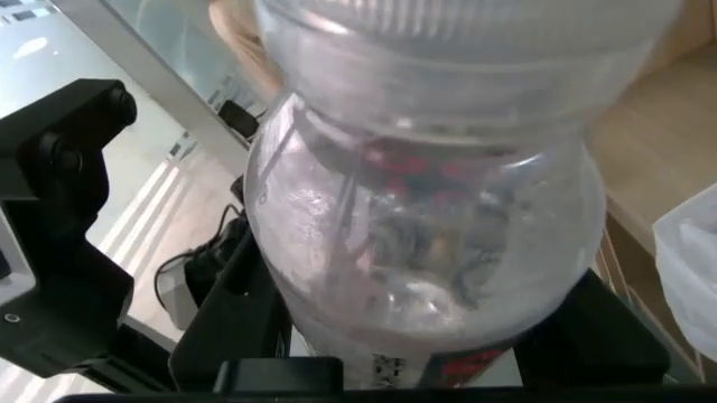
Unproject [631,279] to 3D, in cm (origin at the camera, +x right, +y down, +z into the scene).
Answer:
(74.3, 22.1, 98.9)

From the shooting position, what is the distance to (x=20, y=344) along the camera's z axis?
211mm

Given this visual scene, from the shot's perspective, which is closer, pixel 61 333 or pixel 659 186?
pixel 61 333

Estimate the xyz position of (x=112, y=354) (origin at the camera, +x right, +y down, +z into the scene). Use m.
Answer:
(-0.162, 0.103, 0.240)

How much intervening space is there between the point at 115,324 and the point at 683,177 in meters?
0.737

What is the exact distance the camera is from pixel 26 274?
0.587 ft

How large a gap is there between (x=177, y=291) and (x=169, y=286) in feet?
0.056

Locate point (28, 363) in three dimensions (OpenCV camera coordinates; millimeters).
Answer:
(-198, 100, 219)

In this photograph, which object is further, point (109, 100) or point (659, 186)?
point (659, 186)

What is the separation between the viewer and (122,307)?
0.740 ft

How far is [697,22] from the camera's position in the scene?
65.9cm

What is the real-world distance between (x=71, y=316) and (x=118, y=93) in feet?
0.427

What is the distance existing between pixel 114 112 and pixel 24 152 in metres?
0.060

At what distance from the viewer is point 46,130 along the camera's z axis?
151 millimetres

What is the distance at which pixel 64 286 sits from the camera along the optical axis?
7.96 inches

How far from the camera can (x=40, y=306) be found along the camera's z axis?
19.8 cm

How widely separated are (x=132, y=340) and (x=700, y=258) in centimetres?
54.5

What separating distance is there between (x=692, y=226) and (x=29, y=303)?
608 mm

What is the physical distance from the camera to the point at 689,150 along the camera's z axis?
581mm

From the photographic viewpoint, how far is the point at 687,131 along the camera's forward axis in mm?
603
